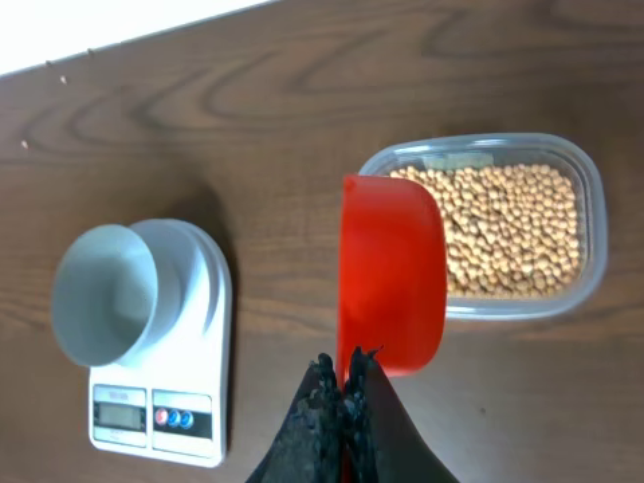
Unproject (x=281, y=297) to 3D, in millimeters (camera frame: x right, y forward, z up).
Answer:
(-37, 401, -51)

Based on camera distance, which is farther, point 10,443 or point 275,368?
point 10,443

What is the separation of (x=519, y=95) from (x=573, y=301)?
0.187 metres

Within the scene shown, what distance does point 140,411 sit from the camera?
41.2cm

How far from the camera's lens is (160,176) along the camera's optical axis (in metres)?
0.481

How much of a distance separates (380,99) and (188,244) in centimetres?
22.1

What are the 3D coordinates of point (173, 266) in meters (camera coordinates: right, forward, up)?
(-0.131, 0.389, -0.022)

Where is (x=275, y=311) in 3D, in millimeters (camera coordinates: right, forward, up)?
(-42, 400, -64)

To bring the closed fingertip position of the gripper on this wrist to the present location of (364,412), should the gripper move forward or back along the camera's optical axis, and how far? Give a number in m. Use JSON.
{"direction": "back", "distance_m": 0.026}

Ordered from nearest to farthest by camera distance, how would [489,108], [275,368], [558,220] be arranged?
[558,220] → [489,108] → [275,368]

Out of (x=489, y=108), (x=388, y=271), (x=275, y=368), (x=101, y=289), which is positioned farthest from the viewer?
(x=101, y=289)

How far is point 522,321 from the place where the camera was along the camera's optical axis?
324 mm

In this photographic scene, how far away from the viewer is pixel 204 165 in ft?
1.512

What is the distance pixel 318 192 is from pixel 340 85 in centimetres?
10.8

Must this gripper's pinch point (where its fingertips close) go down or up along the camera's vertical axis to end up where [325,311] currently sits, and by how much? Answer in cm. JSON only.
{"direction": "down", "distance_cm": 2.7}

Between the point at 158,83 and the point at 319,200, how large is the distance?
0.848 feet

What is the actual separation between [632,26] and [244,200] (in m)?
0.360

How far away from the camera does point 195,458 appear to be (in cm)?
38.7

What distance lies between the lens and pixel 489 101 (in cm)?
36.4

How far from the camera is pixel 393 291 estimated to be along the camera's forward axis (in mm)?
105

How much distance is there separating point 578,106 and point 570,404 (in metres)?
0.226

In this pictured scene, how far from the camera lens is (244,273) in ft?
1.376

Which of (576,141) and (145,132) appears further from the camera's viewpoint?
(145,132)

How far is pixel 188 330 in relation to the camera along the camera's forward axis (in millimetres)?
386

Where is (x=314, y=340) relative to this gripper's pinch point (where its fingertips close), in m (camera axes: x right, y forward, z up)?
(-0.008, 0.287, -0.052)

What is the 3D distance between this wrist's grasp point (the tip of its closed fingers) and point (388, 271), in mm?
33

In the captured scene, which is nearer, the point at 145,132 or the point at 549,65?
the point at 549,65
